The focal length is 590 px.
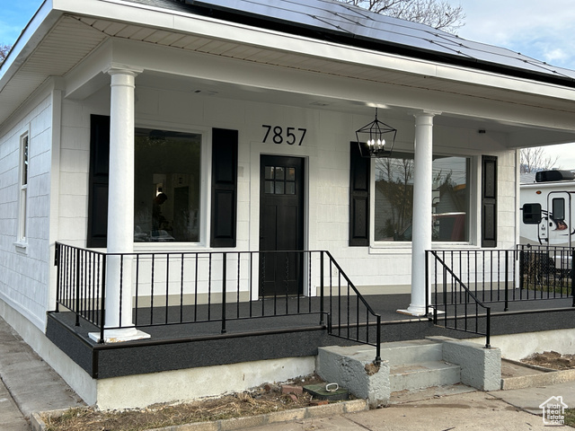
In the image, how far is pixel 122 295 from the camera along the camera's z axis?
5266 mm

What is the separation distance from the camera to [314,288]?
27.6ft

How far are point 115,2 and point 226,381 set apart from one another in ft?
11.1

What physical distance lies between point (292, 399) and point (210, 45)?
10.8 ft

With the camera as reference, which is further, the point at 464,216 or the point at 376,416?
the point at 464,216

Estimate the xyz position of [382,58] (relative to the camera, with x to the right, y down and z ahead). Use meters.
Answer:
(0.99, -1.64, 6.18)

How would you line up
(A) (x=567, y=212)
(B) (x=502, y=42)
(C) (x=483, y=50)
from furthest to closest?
(B) (x=502, y=42)
(A) (x=567, y=212)
(C) (x=483, y=50)

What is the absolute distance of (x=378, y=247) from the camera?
890cm

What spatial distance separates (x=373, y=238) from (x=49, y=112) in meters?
4.77

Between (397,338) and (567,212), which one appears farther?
(567,212)

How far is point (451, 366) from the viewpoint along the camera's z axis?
19.6 feet

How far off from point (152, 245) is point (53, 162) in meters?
1.52

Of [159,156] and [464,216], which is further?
[464,216]

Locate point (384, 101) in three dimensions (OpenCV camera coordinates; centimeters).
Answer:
(115, -135, 695)

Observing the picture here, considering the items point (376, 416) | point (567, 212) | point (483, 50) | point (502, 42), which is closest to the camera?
point (376, 416)

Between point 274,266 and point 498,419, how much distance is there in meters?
3.92

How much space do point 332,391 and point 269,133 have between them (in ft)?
12.9

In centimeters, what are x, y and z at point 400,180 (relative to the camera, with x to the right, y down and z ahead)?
(176, -54, 924)

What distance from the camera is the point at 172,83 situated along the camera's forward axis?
257 inches

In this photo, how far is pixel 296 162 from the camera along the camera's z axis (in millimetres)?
8414

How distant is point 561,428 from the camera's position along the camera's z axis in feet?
15.5

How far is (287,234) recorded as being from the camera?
27.3 feet

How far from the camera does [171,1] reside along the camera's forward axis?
6.09 metres
